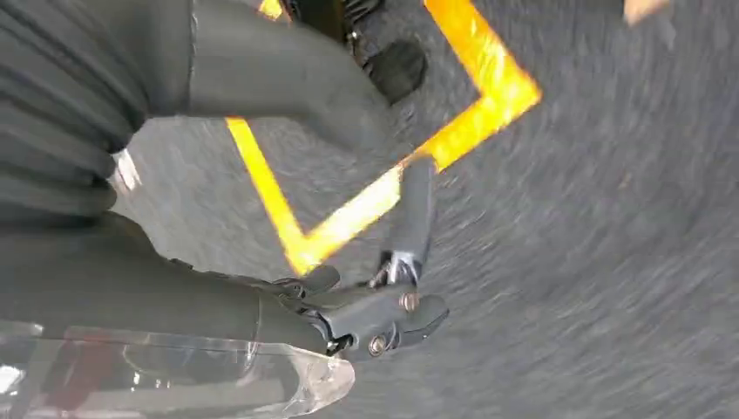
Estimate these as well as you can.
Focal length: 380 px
<question>Which of the spot at (410, 380) and the spot at (627, 210) is at the front, depth-wise?
A) the spot at (410, 380) B) the spot at (627, 210)</question>
<answer>B</answer>
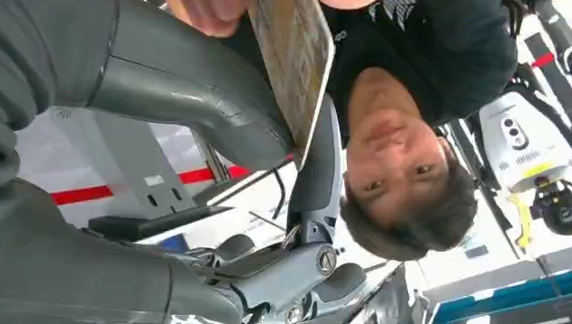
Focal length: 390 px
<question>Which of the spot at (540, 0) and the spot at (186, 203) is at the front, depth-wise?
A) the spot at (186, 203) B) the spot at (540, 0)</question>
<answer>A</answer>
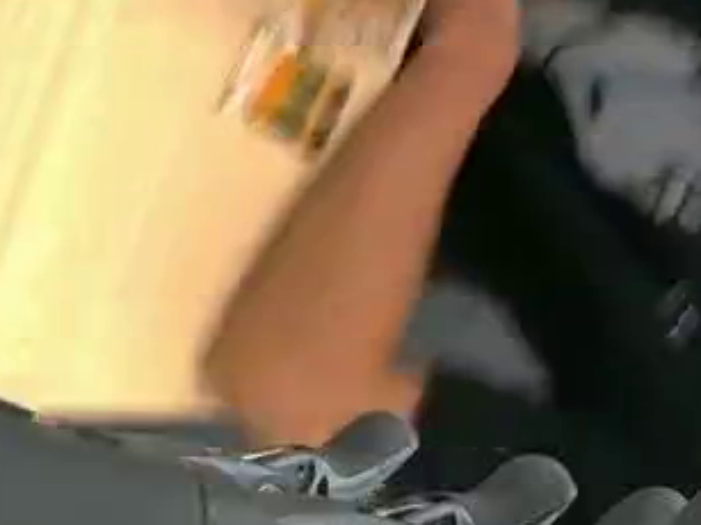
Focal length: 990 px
<question>Which of the spot at (172, 291) and the spot at (65, 85) is at the front, depth-wise?
A) the spot at (65, 85) B) the spot at (172, 291)</question>
<answer>A</answer>
